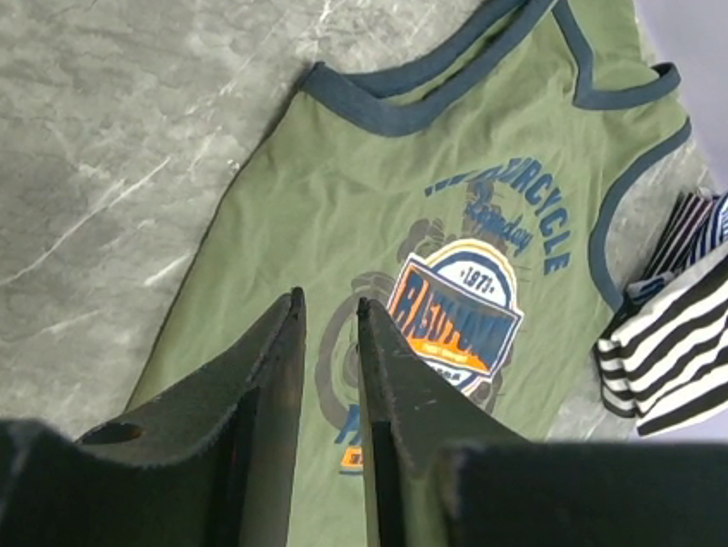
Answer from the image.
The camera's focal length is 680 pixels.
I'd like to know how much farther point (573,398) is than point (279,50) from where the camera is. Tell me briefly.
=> Relative to point (279,50), point (573,398) is further back by 41.0 cm.
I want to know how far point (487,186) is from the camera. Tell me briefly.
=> The distance between the lens and point (487,186) is 46.9 cm.
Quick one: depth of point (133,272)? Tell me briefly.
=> The camera is separated from point (133,272) by 29.4 cm.
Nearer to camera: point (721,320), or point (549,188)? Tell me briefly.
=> The nearer to the camera, of point (721,320) and point (549,188), is point (549,188).
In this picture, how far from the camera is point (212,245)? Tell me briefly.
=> The depth of point (212,245) is 31.9 cm.
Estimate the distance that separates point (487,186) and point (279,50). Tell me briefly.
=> The distance of point (487,186) from point (279,50) is about 20.8 cm.
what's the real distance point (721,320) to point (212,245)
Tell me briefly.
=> The straight-line distance between point (721,320) and point (212,245) is 58.3 cm.
